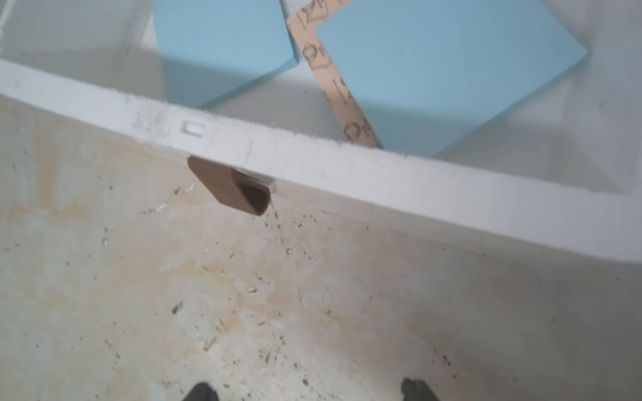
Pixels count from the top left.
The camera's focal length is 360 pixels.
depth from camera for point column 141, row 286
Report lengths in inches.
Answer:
Roughly 8.0 in.
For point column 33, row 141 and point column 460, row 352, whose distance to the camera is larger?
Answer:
Point column 33, row 141.
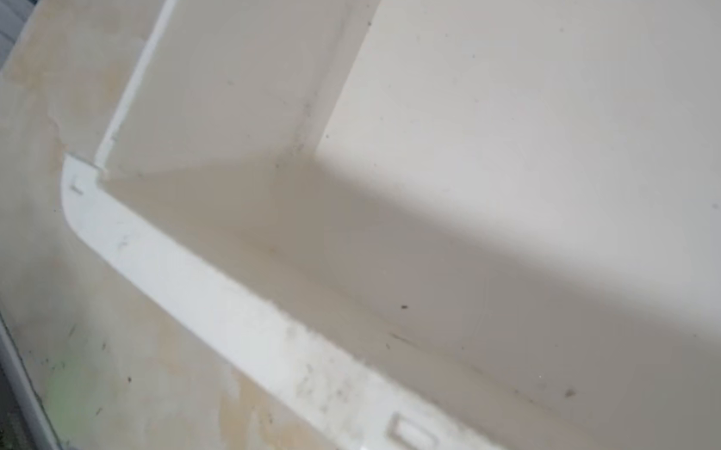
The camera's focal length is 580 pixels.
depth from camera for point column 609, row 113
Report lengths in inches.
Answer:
Roughly 5.1 in.
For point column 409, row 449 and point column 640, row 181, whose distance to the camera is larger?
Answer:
Point column 640, row 181.
